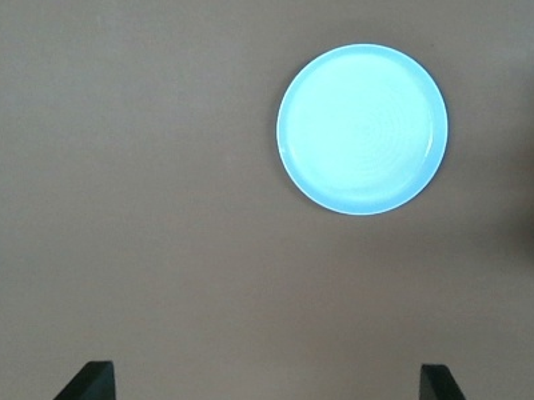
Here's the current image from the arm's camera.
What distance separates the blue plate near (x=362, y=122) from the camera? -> 581 millimeters
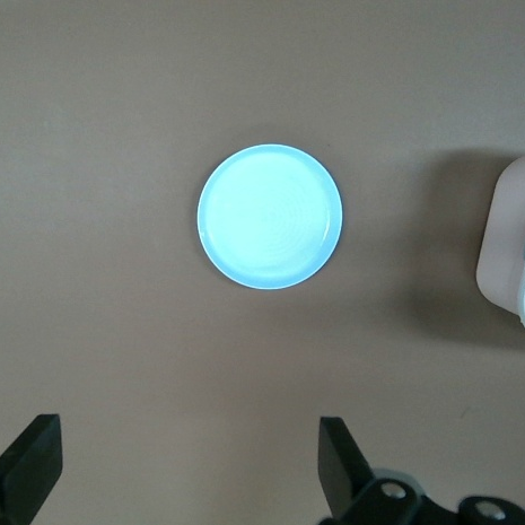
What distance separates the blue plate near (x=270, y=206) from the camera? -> 578 millimeters
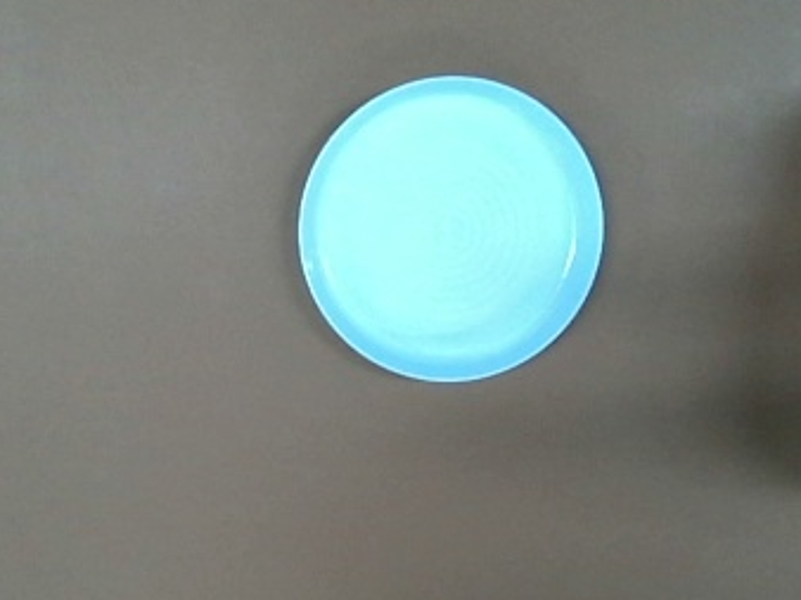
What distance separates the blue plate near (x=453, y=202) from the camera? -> 577 millimeters
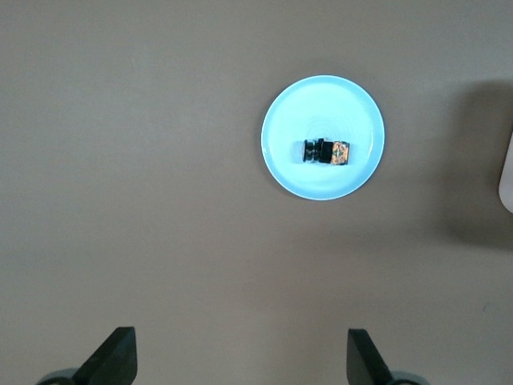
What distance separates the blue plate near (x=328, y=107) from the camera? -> 549 millimeters
